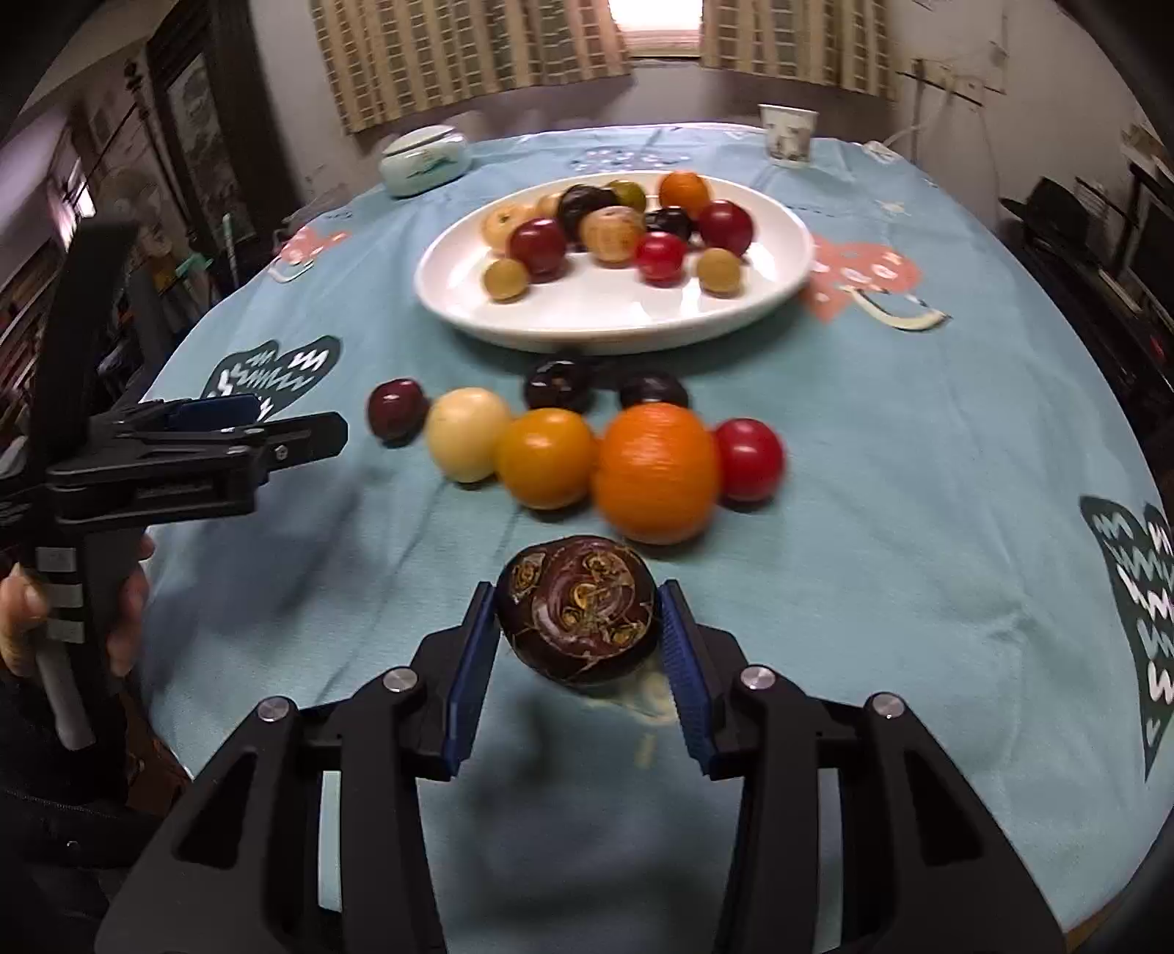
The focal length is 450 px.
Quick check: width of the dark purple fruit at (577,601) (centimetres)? 3.9 cm.
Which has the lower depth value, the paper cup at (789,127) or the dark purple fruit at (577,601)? The dark purple fruit.
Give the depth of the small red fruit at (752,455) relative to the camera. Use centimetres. 14.6 cm.
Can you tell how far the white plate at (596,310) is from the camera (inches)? 9.6 in.
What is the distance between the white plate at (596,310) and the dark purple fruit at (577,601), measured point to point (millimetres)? 186 mm.
